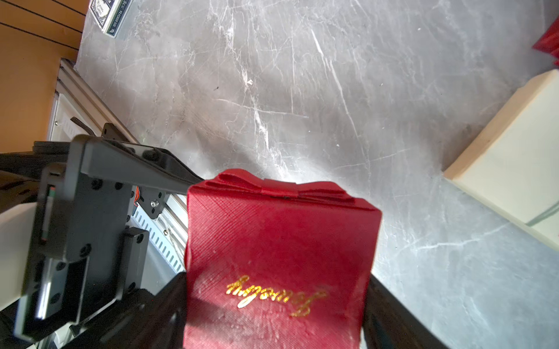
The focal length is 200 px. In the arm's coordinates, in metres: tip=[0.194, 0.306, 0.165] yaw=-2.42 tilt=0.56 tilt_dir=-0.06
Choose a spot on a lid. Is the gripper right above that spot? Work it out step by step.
Lid: pixel (281, 236)
Where the gripper would land: (274, 281)
Offset right in the picture ~ 0.005 m
Offset up in the picture ~ 0.026 m
Picture right, in the arm's axes = (cos(yaw), sin(yaw)) = (cos(-2.42), sin(-2.42)) = (-0.751, -0.661)
Picture up, in the arm's axes = (-sin(yaw), cos(yaw)) = (0.661, -0.751)
Move = offset right * picture right + offset up * picture up = 0.005 * (-0.751, -0.661) + 0.026 * (0.661, -0.751) = (0.013, -0.023) m
Goal = tip + move = (0.194, 0.306) + (0.013, -0.023) = (0.207, 0.283) m
Length of the move = sqrt(0.013**2 + (-0.023)**2) = 0.026 m
Lined up (within 0.02 m)? 0.026 >= 0.02, so no
